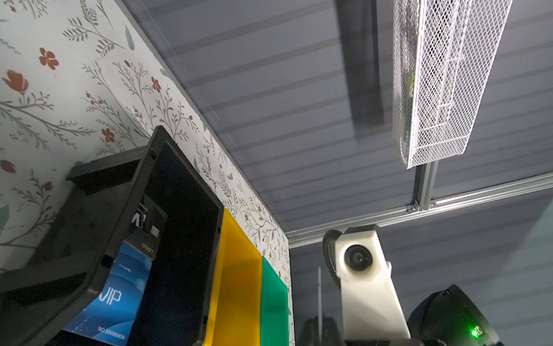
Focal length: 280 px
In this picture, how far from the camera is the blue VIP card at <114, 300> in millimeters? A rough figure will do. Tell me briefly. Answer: Estimated at 250 millimetres.
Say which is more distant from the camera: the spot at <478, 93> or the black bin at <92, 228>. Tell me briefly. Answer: The spot at <478, 93> is farther.
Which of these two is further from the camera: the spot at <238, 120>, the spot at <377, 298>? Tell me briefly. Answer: The spot at <238, 120> is deeper.
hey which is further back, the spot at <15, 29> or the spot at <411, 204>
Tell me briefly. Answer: The spot at <411, 204>, I'd say.
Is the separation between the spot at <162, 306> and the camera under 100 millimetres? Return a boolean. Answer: false
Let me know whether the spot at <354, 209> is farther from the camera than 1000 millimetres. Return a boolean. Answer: false
